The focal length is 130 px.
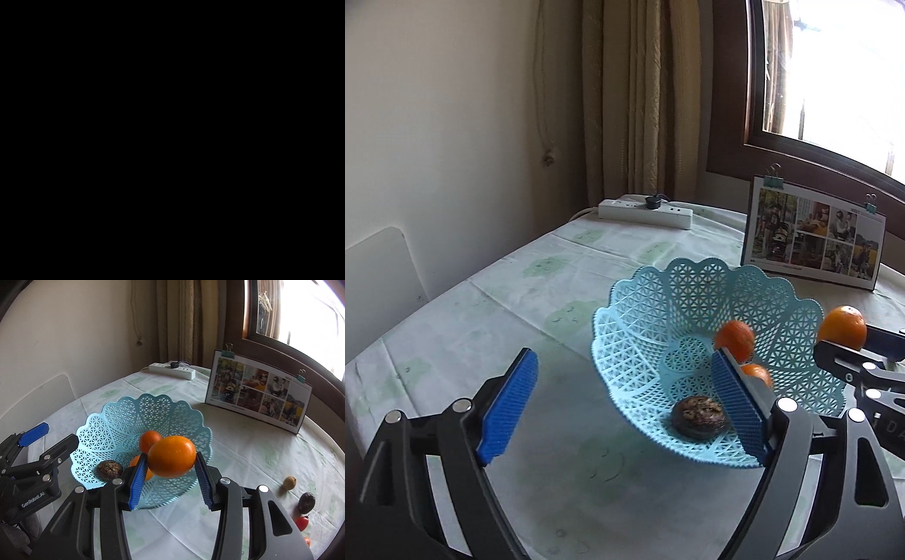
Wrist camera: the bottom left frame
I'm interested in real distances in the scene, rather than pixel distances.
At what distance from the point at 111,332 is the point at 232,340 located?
26.74 inches

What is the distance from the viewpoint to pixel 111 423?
24.2 centimetres

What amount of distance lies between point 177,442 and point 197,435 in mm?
105

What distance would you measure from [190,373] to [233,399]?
19.6cm

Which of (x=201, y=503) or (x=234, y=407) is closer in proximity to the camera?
(x=201, y=503)

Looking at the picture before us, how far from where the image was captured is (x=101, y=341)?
1.775 ft

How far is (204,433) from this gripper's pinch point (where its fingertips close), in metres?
0.080

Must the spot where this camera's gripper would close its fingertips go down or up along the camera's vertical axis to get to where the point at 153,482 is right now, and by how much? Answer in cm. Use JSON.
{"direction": "down", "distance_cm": 5.0}

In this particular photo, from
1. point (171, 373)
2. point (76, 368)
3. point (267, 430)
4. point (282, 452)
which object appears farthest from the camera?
point (76, 368)

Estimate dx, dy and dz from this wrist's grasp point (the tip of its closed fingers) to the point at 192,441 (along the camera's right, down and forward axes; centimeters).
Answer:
(3.3, -0.4, 7.8)

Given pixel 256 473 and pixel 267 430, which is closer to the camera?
pixel 256 473

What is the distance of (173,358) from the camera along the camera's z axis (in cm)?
77.1

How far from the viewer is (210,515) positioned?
141 millimetres

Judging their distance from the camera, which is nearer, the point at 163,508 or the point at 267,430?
the point at 163,508

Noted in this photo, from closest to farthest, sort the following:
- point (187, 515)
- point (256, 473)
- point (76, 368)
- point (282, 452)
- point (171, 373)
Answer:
point (187, 515) → point (256, 473) → point (282, 452) → point (171, 373) → point (76, 368)

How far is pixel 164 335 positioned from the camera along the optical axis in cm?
69.6

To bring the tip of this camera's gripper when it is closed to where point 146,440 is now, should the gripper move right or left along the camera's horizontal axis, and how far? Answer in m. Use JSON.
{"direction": "left", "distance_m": 0.038}

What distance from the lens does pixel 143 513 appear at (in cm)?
14.5

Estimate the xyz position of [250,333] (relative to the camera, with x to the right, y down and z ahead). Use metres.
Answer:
(0.473, -0.533, 0.560)

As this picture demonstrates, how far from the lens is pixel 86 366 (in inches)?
21.93

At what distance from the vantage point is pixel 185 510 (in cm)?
14.9

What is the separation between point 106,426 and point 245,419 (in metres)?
0.312

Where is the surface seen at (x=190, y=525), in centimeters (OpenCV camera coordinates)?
(2.4, 13.5, 13.3)

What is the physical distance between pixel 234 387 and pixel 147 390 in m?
0.247

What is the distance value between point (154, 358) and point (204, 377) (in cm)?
51.2

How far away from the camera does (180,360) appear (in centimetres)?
74.5

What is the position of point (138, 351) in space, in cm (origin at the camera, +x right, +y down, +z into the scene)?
(-20.8, -43.7, 72.9)
